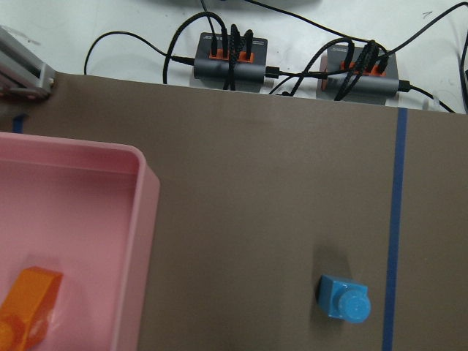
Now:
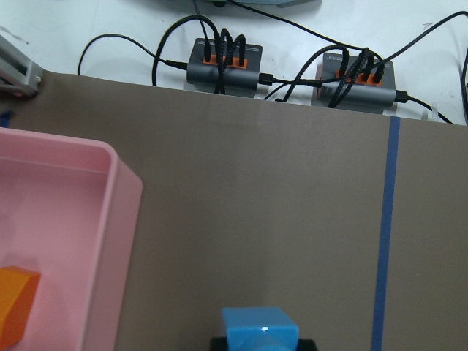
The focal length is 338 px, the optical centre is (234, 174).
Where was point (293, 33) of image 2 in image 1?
[296, 25]
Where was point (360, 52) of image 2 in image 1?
[365, 44]
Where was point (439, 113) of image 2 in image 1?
[440, 101]
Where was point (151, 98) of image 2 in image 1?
[165, 97]
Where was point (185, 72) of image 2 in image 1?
[191, 67]
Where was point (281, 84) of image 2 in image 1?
[287, 77]
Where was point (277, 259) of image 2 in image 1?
[294, 249]
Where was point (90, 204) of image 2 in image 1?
[109, 203]
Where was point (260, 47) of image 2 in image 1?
[265, 41]
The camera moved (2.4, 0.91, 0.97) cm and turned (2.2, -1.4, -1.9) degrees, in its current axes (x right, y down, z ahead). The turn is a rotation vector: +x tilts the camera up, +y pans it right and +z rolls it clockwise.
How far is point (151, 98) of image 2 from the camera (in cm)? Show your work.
In image 1: (165, 97)
Lens distortion: small
Corrected for the turn = (165, 97) rotated by (-2.2, 1.4, 1.9) degrees = (176, 109)
Parallax in x = 176 − 151 = 25 px
Pixels from centre = 176 − 234 = -58 px
Depth = (focal length × move right − pixels from centre × move ahead) / parallax = (338 × 2.4 − (-58) × 0.97) / 25 = (811.2 − (-56.26)) / 25 = 867.46 / 25 = 34.7 cm
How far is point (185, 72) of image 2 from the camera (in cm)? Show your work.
In image 1: (191, 67)
Lens distortion: small
Corrected for the turn = (191, 67) rotated by (-2.2, 1.4, 1.9) degrees = (203, 80)
Parallax in x = 203 − 185 = 18 px
Pixels from centre = 203 − 234 = -31 px
Depth = (focal length × move right − pixels from centre × move ahead) / parallax = (338 × 2.4 − (-31) × 0.97) / 18 = (811.2 − (-30.07)) / 18 = 841.27 / 18 = 46.7 cm
